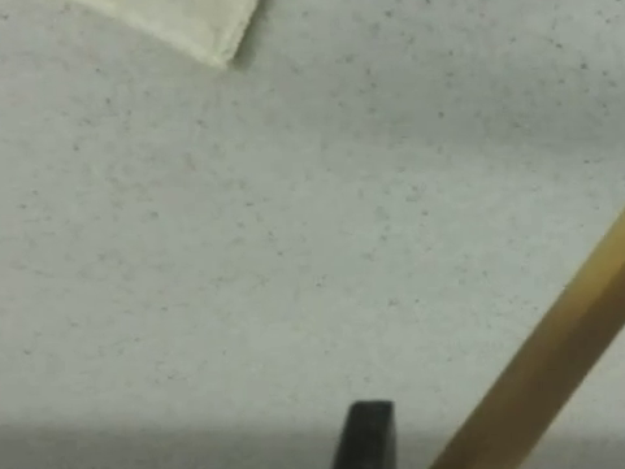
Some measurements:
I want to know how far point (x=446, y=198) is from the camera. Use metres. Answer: 0.337
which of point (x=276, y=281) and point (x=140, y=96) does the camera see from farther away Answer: point (x=276, y=281)
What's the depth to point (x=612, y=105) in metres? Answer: 0.303
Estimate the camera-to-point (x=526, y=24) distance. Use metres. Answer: 0.282
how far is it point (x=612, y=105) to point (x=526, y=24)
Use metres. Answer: 0.044
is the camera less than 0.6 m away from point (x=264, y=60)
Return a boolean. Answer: True
